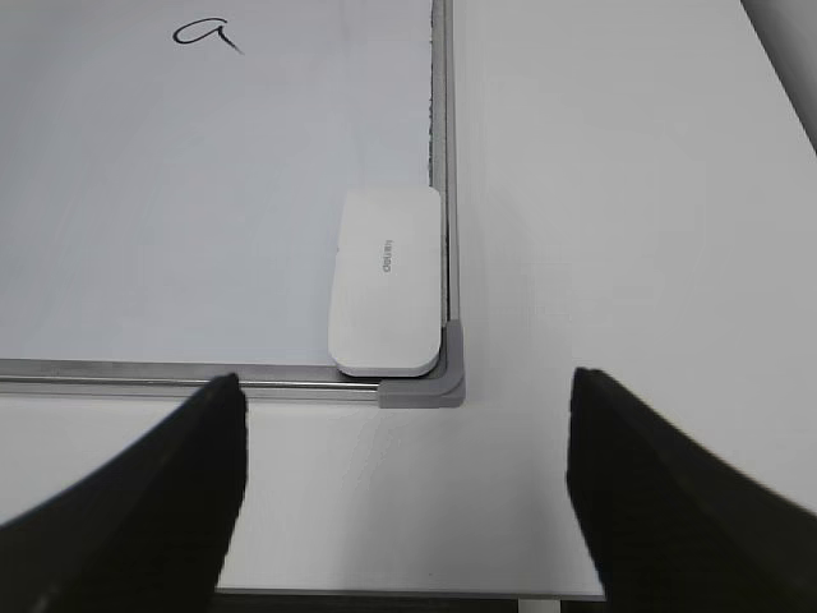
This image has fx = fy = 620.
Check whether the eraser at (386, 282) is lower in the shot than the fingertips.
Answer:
no
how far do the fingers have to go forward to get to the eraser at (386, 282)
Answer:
9.6in
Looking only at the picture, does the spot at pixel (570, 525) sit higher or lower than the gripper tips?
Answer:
lower
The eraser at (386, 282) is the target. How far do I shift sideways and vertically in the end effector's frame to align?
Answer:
left: 0.3in and down: 3.3in
